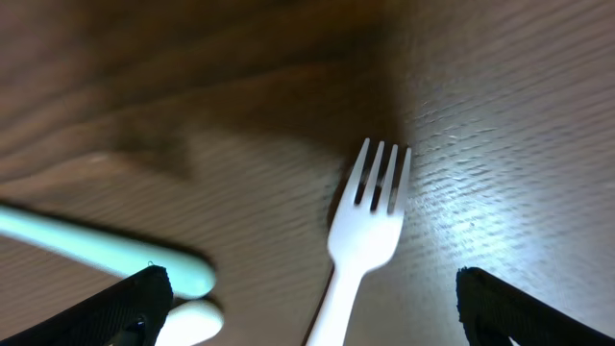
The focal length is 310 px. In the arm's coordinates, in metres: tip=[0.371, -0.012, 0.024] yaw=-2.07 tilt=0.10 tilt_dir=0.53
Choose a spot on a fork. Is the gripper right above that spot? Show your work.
Fork: at (366, 229)
Spot straight below the gripper: (315, 222)
Error right in the picture: about 0.020 m
Error up in the picture: about 0.004 m
Picture right, in the arm's axes = (cos(yaw), sin(yaw)) = (cos(-2.07), sin(-2.07)) = (-0.479, -0.878)
Picture up, in the arm's axes = (-sin(yaw), cos(yaw)) = (0.878, -0.479)
Move = error right * picture right + error up * picture up = 0.020 * (-0.479, -0.878) + 0.004 * (0.878, -0.479) = (-0.006, -0.019) m
Goal = tip + move = (0.371, -0.012) + (-0.006, -0.019) = (0.365, -0.031) m
Distance to move = sqrt((-0.006)^2 + (-0.019)^2) = 0.01992 m
Lined up (within 0.02 m)? 0.01992 < 0.02, so yes
